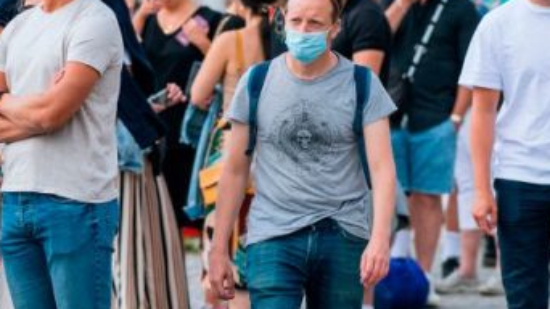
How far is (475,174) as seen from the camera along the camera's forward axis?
60.8ft

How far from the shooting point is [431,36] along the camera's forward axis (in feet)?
83.6

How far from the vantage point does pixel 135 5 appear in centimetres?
2809

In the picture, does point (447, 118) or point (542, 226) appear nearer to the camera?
point (542, 226)

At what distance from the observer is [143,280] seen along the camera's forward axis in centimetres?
2228

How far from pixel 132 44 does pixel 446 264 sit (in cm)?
966

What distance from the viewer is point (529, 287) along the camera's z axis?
18428 mm

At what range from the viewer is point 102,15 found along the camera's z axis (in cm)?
1666

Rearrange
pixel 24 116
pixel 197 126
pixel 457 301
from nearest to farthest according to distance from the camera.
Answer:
pixel 24 116
pixel 197 126
pixel 457 301

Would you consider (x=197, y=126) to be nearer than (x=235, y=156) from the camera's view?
No

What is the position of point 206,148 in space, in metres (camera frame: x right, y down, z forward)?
(-0.30, -0.02, 21.89)

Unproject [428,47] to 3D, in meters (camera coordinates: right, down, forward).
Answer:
(0.79, -0.55, 25.52)

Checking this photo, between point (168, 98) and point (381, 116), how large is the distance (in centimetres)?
672

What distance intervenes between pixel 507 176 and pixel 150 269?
4082mm

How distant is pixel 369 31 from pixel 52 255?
6.35 metres

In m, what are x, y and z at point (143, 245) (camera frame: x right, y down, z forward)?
(-0.59, 0.41, 22.33)

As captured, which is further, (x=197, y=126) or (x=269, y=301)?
(x=197, y=126)

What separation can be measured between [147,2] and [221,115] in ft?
8.86

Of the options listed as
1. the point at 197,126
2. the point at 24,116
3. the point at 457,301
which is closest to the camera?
the point at 24,116

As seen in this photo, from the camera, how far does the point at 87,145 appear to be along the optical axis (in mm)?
16616

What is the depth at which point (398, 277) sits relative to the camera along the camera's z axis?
1013 inches

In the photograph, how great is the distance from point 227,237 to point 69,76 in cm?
86

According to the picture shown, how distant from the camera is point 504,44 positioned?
18.6 m
